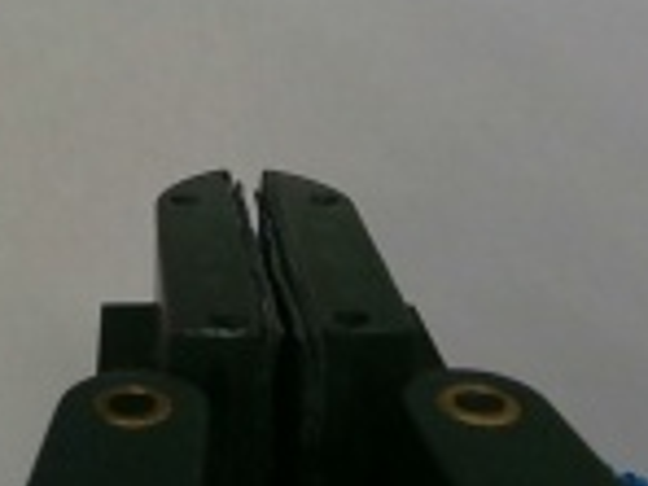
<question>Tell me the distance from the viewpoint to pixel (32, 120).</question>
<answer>180 mm</answer>
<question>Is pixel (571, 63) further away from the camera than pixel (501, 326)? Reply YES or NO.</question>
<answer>YES</answer>
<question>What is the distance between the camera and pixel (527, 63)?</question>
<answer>196 mm</answer>
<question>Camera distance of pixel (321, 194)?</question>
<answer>111 mm</answer>
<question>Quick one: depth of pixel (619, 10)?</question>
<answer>204 mm</answer>
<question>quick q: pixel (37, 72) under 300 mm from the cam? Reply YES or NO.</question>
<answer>YES</answer>
